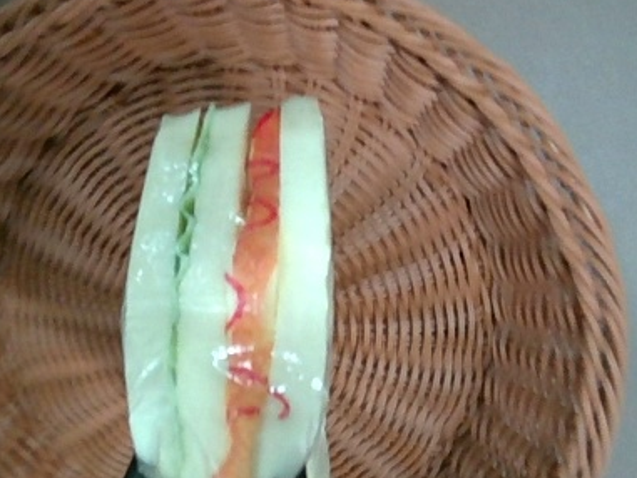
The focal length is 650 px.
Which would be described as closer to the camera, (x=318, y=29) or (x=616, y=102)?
(x=318, y=29)

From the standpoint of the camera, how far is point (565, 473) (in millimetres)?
243

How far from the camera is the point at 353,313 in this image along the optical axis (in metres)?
0.28

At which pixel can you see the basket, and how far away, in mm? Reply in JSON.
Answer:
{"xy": [473, 224], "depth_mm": 269}

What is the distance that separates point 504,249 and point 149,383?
17.0cm

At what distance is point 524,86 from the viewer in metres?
0.21

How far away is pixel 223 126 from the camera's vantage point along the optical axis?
0.503 feet

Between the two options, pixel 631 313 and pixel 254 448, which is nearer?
pixel 254 448

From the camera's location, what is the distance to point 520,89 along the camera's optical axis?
0.21 metres

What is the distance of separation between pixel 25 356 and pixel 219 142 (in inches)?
7.20

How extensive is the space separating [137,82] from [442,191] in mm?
132

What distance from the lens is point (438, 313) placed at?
10.90 inches

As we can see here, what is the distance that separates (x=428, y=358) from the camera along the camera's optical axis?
28.0cm

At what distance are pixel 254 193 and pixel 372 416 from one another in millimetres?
172

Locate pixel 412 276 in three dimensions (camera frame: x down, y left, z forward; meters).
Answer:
(0.015, -0.039, 0.273)

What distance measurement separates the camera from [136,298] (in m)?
0.14

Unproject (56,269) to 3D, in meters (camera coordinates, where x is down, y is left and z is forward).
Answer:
(0.013, 0.113, 0.278)

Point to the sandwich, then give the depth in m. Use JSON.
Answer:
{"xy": [231, 311], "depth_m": 0.130}

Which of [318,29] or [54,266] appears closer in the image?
[318,29]
